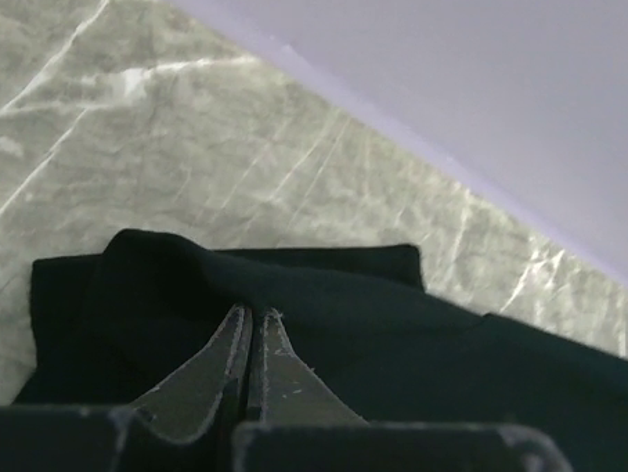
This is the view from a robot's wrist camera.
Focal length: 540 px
**Question:** How far into the scene is the surface at <607, 328>, counting from the camera?
**Answer:** 0.422 m

**Question:** How far into the scene is the surface at <186, 140>, counting from the camera?
**Answer:** 0.229 m

**Question:** How far into the scene is the surface at <364, 346>, counting from the camera?
**Answer:** 0.264 m

**Question:** How far into the scene is the surface at <257, 26>, counting from the camera?
**Answer:** 0.257 m

**Question:** How far into the scene is the surface at <260, 128>, counting from the camera?
**Answer:** 0.253 m

**Question:** How far into the scene is the surface at <132, 67>, counting from the camera?
**Answer:** 0.219 m

**Question:** What is the distance between the camera and the surface at <588, 112>?
**Answer:** 0.272 m

